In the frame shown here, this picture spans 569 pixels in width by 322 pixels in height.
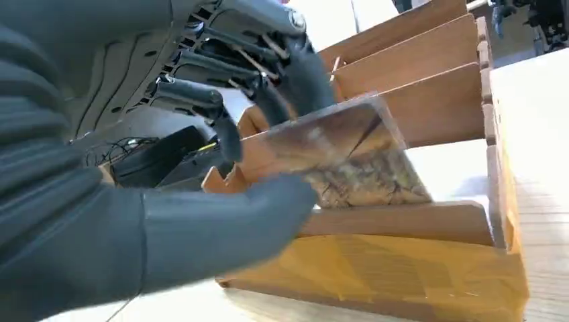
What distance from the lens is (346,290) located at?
16.1 cm

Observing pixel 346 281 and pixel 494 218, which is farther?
pixel 346 281

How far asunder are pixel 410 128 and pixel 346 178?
0.08 meters

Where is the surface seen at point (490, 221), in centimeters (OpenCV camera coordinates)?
(7.2, 2.0, 10.0)

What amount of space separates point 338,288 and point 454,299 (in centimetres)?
6.0

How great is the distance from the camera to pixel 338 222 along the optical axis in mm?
139

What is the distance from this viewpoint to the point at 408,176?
11.0cm

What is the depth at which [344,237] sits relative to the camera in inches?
5.57

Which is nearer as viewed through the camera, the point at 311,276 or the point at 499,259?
the point at 499,259

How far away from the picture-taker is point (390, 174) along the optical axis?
0.371 feet

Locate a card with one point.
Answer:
(349,157)

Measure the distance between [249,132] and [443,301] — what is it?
21.9 cm

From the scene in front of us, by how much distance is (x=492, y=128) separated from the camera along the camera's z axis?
0.11m

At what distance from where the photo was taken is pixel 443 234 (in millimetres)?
113

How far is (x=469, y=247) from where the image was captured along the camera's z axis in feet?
0.35

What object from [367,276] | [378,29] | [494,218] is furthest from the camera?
[378,29]

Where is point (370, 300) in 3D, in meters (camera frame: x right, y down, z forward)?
(0.046, 0.074, 0.156)

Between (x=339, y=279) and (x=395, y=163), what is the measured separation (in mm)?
82
